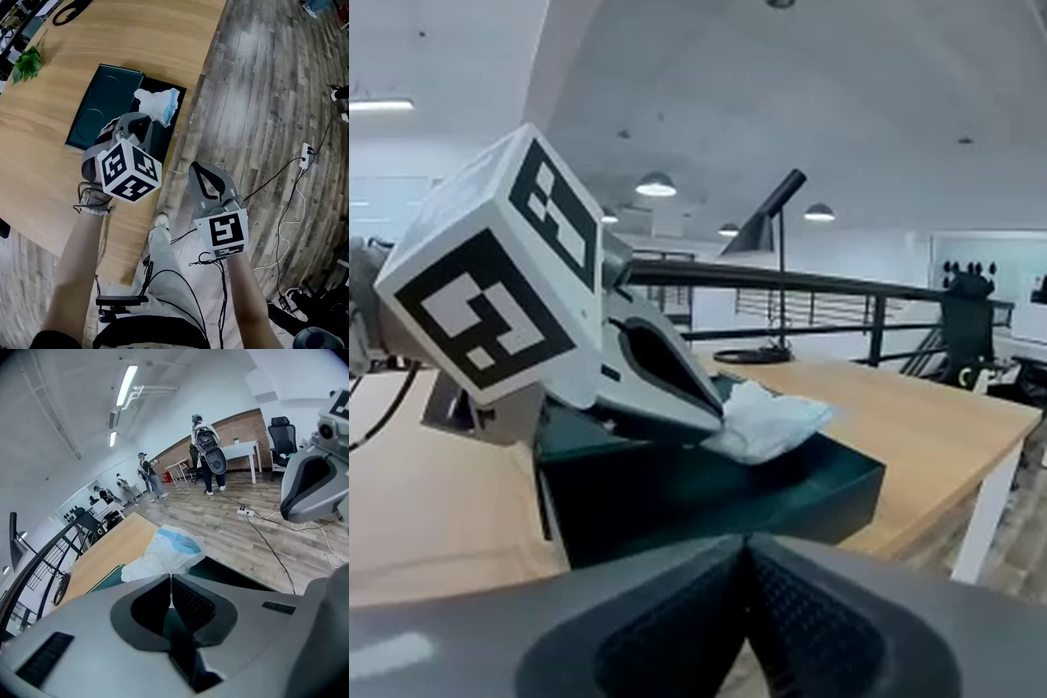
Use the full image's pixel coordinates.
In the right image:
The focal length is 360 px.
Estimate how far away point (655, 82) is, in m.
3.543
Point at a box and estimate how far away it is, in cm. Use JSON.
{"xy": [700, 492], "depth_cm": 32.8}
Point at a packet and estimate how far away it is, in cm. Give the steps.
Position in the image: (771, 425)
Endpoints: (756, 463), (778, 395)
Span in pixels = √((778 - 756)² + (463 - 395)²) = 71 px
Real span ≈ 5.0 cm
Distance = focal length × real span / span in pixels = 360 × 5.0 / 71 = 25.4 cm
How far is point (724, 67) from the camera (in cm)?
335.8
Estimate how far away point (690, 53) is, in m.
3.095
